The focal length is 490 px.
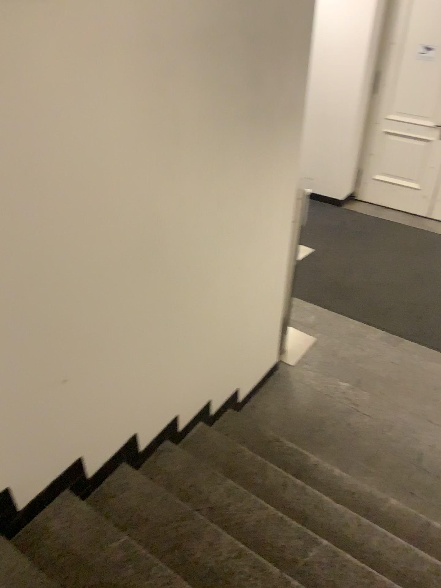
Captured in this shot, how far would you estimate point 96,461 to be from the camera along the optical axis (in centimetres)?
209

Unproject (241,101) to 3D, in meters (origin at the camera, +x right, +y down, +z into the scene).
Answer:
(0.09, -0.79, 2.05)

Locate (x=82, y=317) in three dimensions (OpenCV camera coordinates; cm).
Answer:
(-48, 10, 171)

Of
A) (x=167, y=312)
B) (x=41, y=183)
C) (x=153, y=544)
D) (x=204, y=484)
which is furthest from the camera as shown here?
(x=204, y=484)

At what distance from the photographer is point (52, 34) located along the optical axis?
126 cm

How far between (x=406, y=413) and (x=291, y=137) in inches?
80.5

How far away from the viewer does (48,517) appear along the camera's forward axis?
1864mm

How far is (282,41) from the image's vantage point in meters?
2.17

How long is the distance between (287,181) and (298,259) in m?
2.47

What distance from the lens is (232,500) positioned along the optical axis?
228 centimetres

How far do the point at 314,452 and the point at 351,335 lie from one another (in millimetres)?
1253

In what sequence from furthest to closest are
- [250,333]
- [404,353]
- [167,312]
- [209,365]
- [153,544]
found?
[404,353] > [250,333] > [209,365] > [167,312] > [153,544]

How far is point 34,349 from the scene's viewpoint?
5.19 ft

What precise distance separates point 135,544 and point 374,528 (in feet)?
3.88

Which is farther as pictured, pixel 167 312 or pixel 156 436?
pixel 156 436

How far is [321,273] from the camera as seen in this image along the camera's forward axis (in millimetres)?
4750

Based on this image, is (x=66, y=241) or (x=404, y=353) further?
(x=404, y=353)

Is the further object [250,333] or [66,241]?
[250,333]

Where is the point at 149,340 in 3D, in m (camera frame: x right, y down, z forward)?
(-0.31, 0.23, 2.12)

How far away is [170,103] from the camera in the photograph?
1.72 metres

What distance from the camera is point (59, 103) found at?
4.38 ft

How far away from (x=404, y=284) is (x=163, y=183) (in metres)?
3.36

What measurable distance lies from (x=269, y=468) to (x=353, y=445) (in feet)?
2.49
